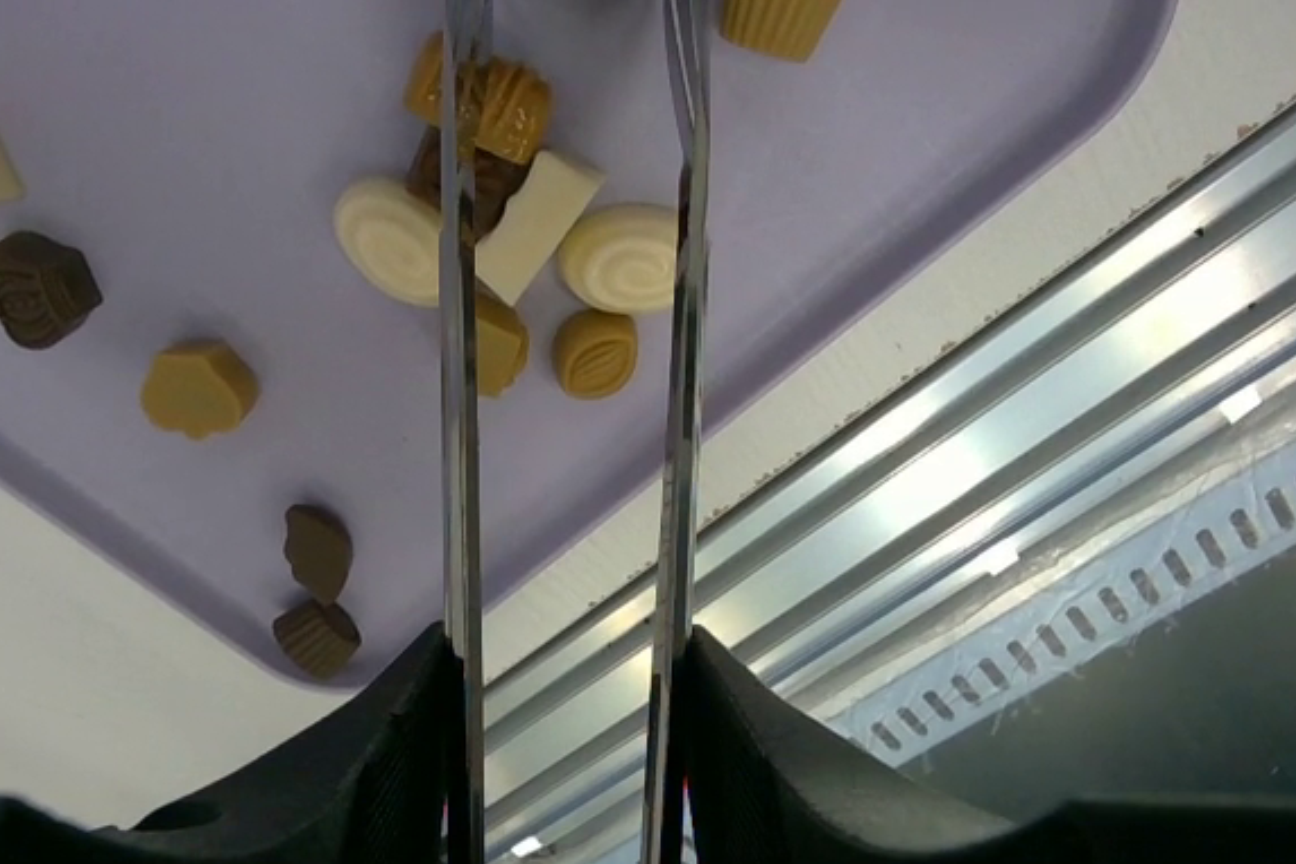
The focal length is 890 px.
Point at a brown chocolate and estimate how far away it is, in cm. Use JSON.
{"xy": [37, 281], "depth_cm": 21.7}
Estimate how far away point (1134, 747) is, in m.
0.329
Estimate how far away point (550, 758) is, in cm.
33.1
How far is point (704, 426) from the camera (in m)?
0.251
